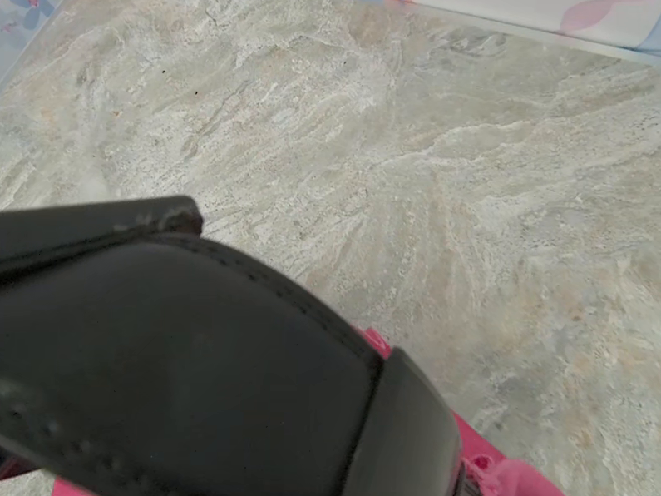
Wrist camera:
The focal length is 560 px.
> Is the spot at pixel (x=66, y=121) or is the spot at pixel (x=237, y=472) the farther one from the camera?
I think the spot at pixel (x=66, y=121).
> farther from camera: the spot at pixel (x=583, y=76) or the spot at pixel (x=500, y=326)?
The spot at pixel (x=583, y=76) is further away.
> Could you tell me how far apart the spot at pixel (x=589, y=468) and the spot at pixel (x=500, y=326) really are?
Straight line: 10.5 centimeters.
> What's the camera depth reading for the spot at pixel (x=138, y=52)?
The camera is 60.6 centimeters from the spot at pixel (x=138, y=52).
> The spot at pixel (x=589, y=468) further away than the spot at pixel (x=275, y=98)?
nope
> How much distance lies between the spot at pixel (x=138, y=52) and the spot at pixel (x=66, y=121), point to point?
Estimated: 10.3 centimeters.
